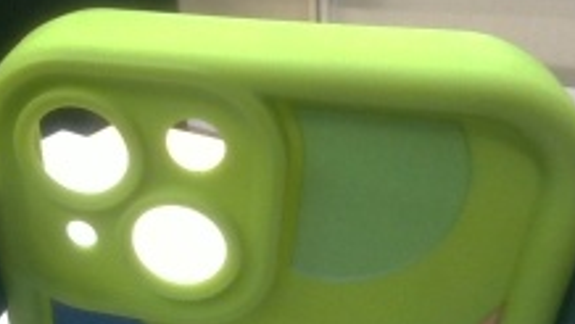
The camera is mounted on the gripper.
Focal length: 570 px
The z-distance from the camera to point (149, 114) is 2.9 inches.
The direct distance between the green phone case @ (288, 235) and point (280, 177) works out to 0.4 inches.
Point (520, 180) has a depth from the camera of 3.0 inches.
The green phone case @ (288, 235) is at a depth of 3.1 inches.
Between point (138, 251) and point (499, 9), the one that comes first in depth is point (138, 251).
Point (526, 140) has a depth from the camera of 2.9 inches.
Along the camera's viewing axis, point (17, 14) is 52.8 inches out.
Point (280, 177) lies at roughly 3.0 inches from the camera.
